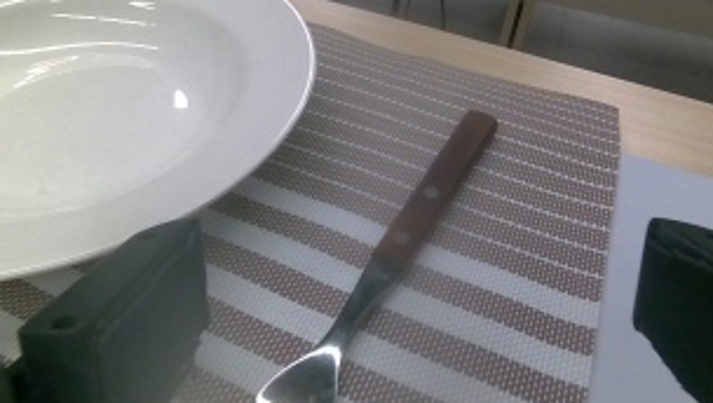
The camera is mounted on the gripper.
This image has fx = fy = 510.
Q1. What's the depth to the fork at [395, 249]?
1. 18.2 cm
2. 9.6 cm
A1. 1

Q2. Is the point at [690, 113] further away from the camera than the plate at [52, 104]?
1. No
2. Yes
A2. 2

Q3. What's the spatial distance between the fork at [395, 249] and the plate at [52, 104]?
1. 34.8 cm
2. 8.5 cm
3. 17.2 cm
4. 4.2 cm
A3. 3

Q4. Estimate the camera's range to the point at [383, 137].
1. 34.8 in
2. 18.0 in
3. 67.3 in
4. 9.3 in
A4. 4

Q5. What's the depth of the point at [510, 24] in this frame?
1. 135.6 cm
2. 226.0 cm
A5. 1

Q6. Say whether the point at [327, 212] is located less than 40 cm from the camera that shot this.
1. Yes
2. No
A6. 1

